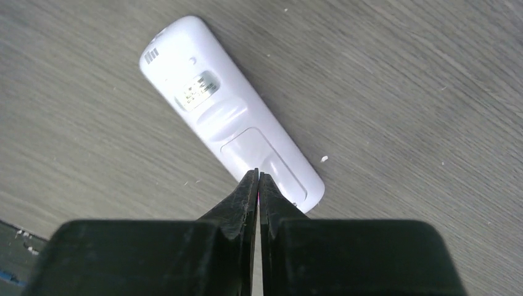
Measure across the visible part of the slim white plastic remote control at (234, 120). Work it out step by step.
True size ≈ 4.3 cm
Endpoints: (204, 143), (262, 100)
Size in the image = √((262 - 204)² + (143 - 100)²) = 72 px
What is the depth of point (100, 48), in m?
0.159
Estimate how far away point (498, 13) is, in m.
0.145
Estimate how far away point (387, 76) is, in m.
0.160
